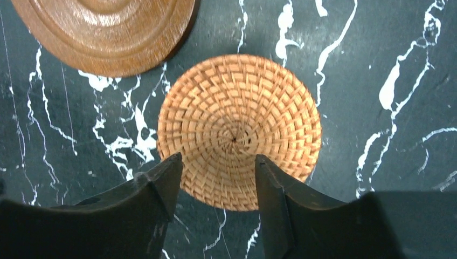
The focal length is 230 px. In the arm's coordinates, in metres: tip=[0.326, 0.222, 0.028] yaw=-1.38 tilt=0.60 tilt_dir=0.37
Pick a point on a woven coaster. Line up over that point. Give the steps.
Woven coaster: pixel (237, 130)
Where the gripper would land: (218, 155)
Error right in the picture ≈ 0.012 m
Error up in the picture ≈ 0.017 m
Picture right, in the arm's axes = (cos(yaw), sin(yaw)) = (cos(-1.38), sin(-1.38)) = (0.190, -0.982)
Picture up, in the arm's axes = (-sin(yaw), cos(yaw)) = (0.982, 0.190)
Move = error right * picture right + error up * picture up = 0.012 * (0.190, -0.982) + 0.017 * (0.982, 0.190) = (0.019, -0.009) m
Goal = tip + move = (0.326, 0.222) + (0.019, -0.009) = (0.345, 0.213) m
Distance to move = sqrt(0.019^2 + (-0.009)^2) = 0.021 m
Already lined up (within 0.02 m)? 0.021 >= 0.02, so no
